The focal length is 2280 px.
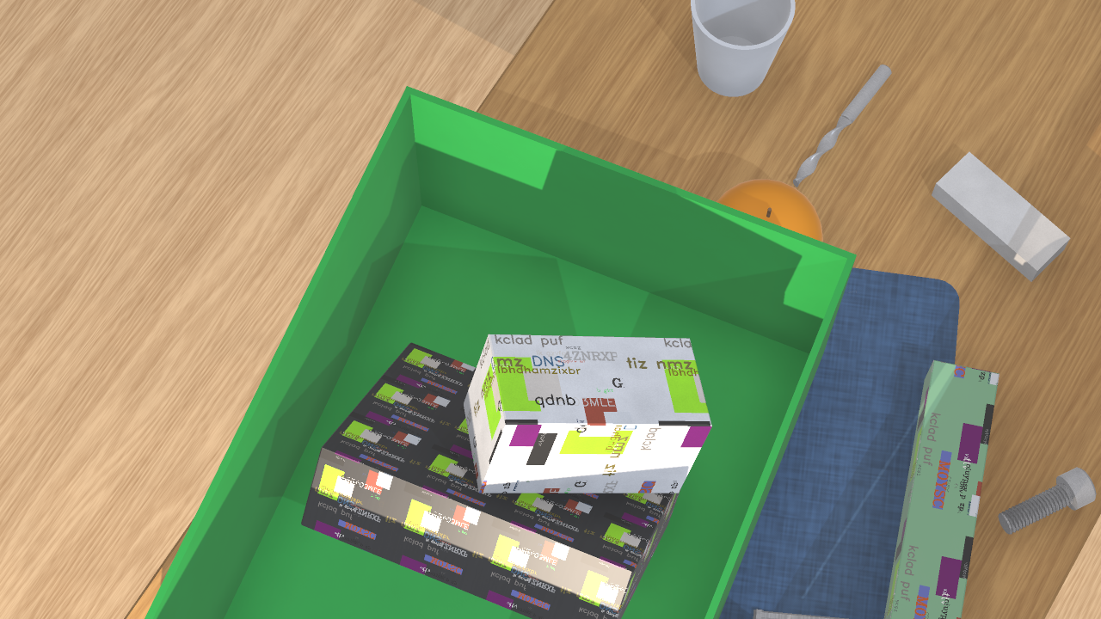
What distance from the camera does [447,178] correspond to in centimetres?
152.3

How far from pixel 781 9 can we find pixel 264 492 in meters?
0.486

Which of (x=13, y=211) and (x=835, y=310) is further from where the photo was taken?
(x=13, y=211)

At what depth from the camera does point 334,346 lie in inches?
58.45

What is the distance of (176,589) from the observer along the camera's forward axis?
1.327 metres

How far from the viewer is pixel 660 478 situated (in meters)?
1.379

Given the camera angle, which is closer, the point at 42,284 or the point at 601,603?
the point at 601,603

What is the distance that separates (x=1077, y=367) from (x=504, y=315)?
39.1cm

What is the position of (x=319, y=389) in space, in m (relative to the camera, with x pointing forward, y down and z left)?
(1.491, 0.053, 0.151)

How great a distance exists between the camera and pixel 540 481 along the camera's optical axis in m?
1.360

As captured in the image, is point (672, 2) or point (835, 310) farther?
point (672, 2)

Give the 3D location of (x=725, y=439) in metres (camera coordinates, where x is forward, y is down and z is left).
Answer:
(1.521, 0.087, -0.117)

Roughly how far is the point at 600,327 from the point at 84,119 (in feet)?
3.790

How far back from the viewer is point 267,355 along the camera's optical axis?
2.435m

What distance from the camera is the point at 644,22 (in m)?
1.643

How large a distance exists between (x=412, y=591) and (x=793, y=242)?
1.108ft

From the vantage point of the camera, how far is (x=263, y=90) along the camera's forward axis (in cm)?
255.4

